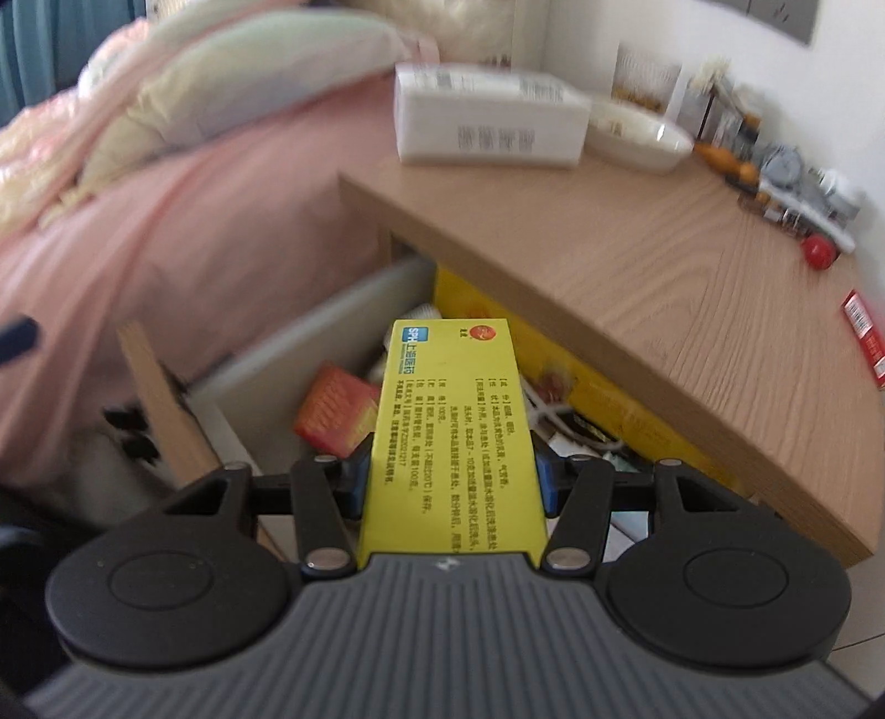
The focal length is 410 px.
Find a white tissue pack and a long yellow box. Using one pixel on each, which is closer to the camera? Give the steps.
White tissue pack: at (453, 113), depth ≈ 24.5 cm
Long yellow box: at (453, 480), depth ≈ 10.6 cm
Compare the depths: 10.6 < 24.5
Answer: long yellow box
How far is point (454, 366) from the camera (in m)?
0.144
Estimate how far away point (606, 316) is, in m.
0.183
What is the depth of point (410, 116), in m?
0.243
